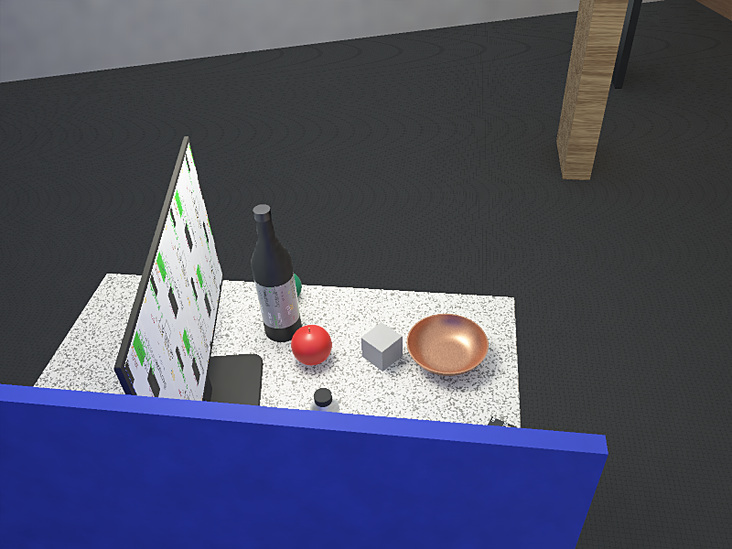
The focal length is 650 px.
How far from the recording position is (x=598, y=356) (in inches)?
89.14

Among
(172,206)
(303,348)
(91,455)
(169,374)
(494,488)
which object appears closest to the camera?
(494,488)

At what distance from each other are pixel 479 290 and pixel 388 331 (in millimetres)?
1360

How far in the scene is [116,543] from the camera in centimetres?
83.2

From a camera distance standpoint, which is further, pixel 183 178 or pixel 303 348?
pixel 303 348

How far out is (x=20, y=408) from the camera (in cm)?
65.1

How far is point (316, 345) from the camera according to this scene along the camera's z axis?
121.6 cm

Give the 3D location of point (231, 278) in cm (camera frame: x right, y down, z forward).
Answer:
(-55.1, 1.7, 266.0)

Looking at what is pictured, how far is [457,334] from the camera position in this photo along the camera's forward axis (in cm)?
129.2

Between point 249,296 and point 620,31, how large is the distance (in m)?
2.02

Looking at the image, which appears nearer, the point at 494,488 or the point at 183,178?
the point at 494,488

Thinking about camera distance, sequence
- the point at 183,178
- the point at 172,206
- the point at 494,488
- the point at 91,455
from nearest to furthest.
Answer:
the point at 494,488, the point at 91,455, the point at 172,206, the point at 183,178

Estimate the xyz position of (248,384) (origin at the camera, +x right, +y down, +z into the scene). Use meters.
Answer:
(-0.220, 0.206, 1.220)

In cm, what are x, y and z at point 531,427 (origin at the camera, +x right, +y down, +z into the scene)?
(52.2, 48.4, 205.7)

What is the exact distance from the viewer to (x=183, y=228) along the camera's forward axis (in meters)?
1.05

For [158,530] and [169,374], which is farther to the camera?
[169,374]

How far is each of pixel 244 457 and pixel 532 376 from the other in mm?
1707

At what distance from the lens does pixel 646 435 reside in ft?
6.62

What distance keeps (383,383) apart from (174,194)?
511mm

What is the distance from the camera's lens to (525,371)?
2230 millimetres

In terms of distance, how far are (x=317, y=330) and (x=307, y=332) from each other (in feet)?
0.06

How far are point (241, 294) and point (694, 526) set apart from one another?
1396 millimetres

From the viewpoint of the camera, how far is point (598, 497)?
73.62 inches
